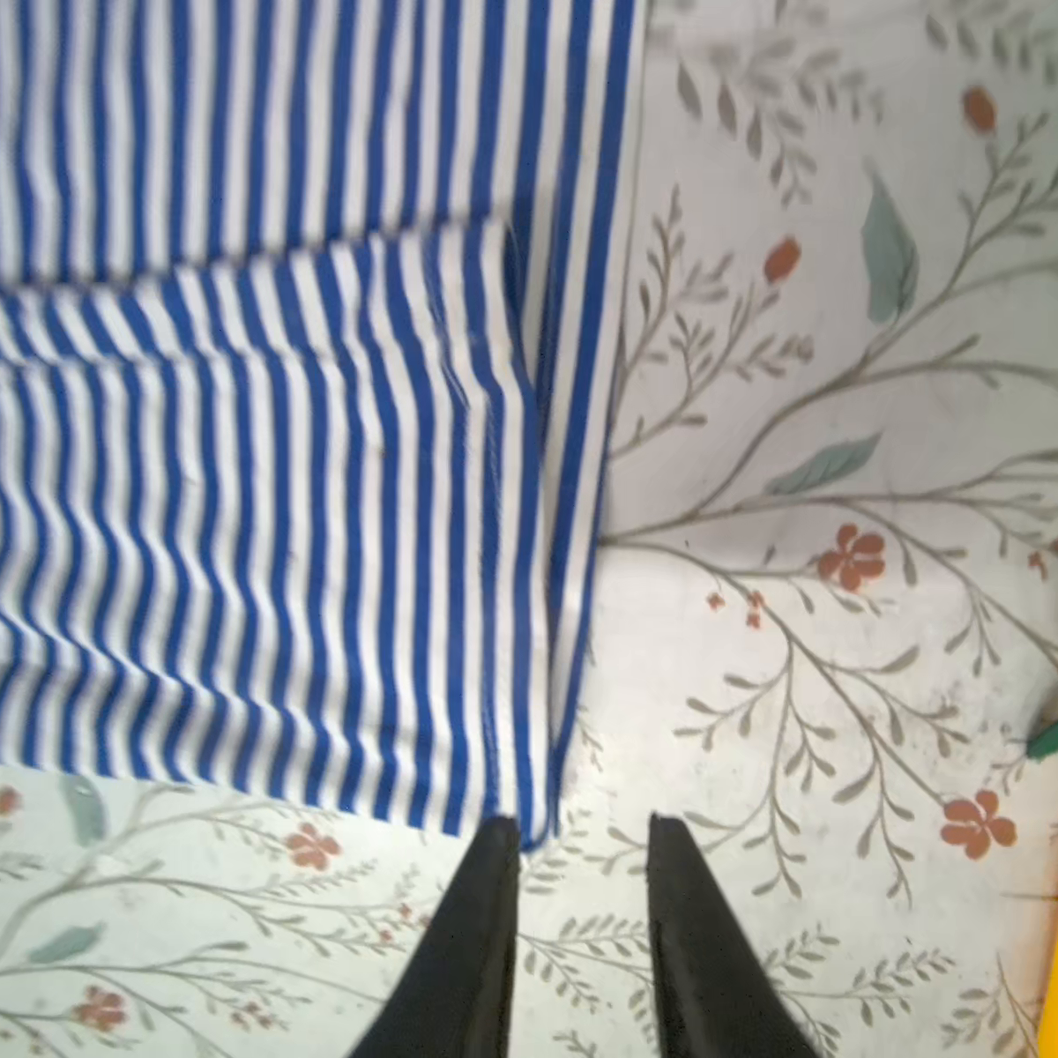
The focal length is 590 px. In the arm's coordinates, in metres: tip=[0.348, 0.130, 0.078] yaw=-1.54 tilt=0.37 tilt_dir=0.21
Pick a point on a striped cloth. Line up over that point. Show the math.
Striped cloth: at (145, 531)
Spot straight below the gripper: (602, 701)
Offset right in the picture ≈ -0.121 m
Offset up in the picture ≈ 0.041 m
Picture right, in the arm's axes = (cos(yaw), sin(yaw)) = (cos(-1.54), sin(-1.54)) = (0.031, -1.000)
Picture up, in the arm's axes = (-sin(yaw), cos(yaw)) = (1.000, 0.031)
Move = offset right × picture right + offset up × picture up = -0.121 × (0.031, -1.000) + 0.041 × (1.000, 0.031) = (0.037, 0.122) m
Goal = tip + move = (0.348, 0.130) + (0.037, 0.122) = (0.385, 0.252) m
Length of the move = √(0.037² + 0.122²) = 0.127 m
Lined up to begin with (within 0.02 m)? 0.127 ≥ 0.02, so no
